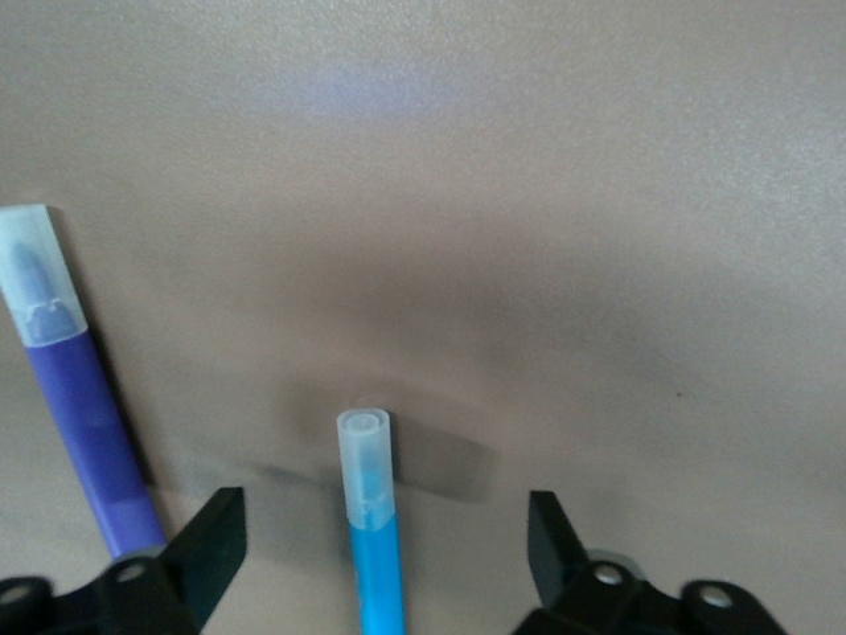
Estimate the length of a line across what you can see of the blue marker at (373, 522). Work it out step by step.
Real span ≈ 1.5 cm
Opposite edges: (350, 524), (397, 521)
Apparent span = sqrt((397 - 350)^2 + (524 - 521)^2) = 47 px
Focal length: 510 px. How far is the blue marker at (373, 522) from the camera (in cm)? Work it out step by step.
Distance from the camera = focal length * real span / apparent span = 510 * 1.5 / 47 = 16.3 cm
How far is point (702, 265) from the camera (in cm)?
14.2
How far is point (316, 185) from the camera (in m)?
0.135
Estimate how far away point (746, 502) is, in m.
0.170
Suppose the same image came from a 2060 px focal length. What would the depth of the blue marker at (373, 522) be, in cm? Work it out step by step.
Distance from the camera = focal length * real span / apparent span = 2060 * 1.5 / 47 = 65.7 cm
